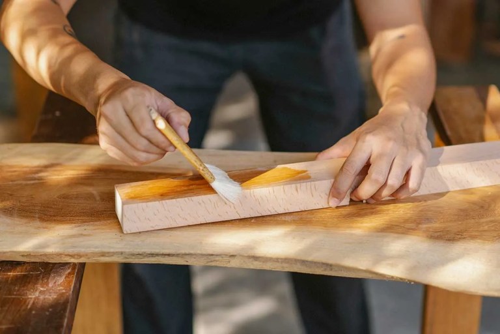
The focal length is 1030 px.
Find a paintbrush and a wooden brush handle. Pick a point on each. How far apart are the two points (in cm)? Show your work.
Paintbrush: at (202, 167), depth ≈ 137.6 cm
Wooden brush handle: at (181, 145), depth ≈ 134.7 cm
Gap across the image ≈ 4.0 cm
Depth gap = 137.6 − 134.7 = 2.9 cm
Distance = √(gap across the image² + depth gap²) = √(4.0² + 2.9²) = 4.9 cm
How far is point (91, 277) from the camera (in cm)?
178.3
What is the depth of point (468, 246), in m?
1.375
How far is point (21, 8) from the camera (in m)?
1.594
